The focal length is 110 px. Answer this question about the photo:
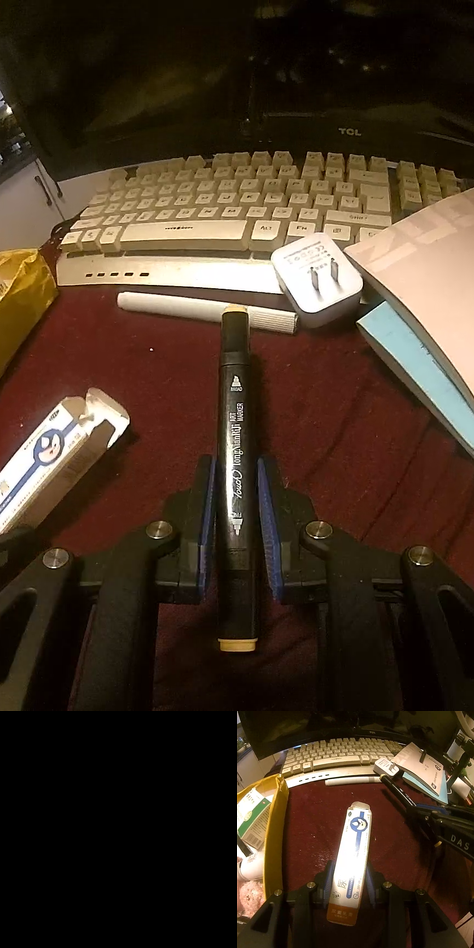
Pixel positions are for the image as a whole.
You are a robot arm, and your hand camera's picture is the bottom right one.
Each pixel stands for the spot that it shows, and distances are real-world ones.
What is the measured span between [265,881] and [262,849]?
0.265 ft

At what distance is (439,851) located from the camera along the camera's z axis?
0.150m

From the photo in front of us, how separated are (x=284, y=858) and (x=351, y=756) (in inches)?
9.58

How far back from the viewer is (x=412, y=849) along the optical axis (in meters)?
0.150

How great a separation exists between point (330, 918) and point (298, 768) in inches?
10.60

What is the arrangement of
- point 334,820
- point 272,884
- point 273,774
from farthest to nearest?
1. point 273,774
2. point 334,820
3. point 272,884

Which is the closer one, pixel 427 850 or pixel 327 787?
pixel 427 850

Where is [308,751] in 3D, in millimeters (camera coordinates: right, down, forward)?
(-118, -202, 218)

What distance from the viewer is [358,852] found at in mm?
114

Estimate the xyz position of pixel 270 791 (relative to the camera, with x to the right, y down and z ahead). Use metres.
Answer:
(-0.173, -0.081, 0.172)

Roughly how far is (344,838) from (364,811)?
4.4cm

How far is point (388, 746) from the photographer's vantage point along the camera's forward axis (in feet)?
0.855

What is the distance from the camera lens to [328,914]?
8.3 cm

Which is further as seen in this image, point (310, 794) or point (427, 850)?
point (310, 794)

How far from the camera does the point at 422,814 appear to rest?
0.123 meters

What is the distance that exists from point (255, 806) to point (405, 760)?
323mm

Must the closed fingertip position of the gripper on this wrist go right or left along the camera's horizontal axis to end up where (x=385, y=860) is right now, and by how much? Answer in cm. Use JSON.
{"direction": "right", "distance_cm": 4.8}

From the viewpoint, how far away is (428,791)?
20.3 centimetres

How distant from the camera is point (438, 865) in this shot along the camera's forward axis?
5.46 inches

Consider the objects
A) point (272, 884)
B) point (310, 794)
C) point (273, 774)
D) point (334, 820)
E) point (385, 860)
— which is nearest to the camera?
point (272, 884)

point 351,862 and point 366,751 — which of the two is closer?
point 351,862

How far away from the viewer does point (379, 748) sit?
0.253m

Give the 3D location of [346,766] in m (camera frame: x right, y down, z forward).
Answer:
(-0.020, -0.144, 0.226)

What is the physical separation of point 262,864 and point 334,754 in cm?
26.0

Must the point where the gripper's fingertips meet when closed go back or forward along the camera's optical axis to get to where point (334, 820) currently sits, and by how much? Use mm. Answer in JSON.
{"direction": "forward", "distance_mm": 37}

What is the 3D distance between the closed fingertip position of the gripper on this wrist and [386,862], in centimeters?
5.1

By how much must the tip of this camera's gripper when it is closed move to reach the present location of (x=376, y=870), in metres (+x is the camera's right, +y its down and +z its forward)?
(0.035, 0.011, 0.005)
